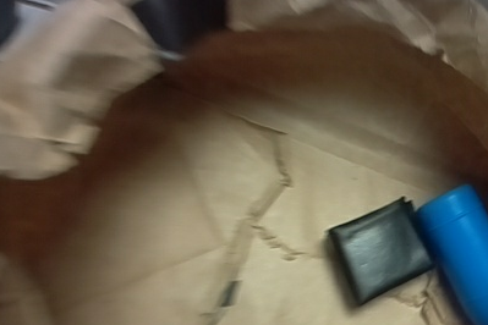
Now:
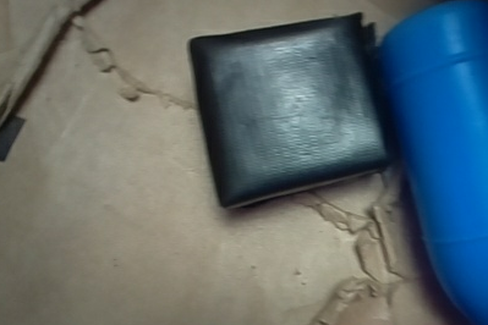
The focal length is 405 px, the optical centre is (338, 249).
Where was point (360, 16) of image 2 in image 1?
[403, 198]
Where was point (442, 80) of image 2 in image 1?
[453, 225]
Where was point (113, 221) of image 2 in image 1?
out of view
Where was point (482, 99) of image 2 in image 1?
[475, 230]
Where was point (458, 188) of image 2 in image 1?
[473, 275]
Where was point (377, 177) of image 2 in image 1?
[424, 274]
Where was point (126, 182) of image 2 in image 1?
[296, 304]
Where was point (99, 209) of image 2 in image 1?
[285, 321]
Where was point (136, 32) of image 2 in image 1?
[284, 222]
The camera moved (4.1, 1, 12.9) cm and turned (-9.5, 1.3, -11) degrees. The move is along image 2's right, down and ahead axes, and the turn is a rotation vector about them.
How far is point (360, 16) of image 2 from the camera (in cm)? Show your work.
Match in image 1: (403, 198)
Lens distortion: too large to triangulate
Estimated depth ~ 14.3 cm
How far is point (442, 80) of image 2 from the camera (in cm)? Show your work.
Match in image 1: (453, 225)
Lens distortion: small
Without the rotation = (453, 225) rotated by (9.5, -1.3, 11) degrees = (454, 179)
Disparity in y = 179 - 80 = 99 px
Pixels from centre = 179 - 249 = -70 px
Depth = (focal length * move down - pixels from centre * move ahead) / disparity = (405 * 1 - (-70) * 12.9) / 99 = (405 - (-903)) / 99 = 1308 / 99 = 13.2 cm
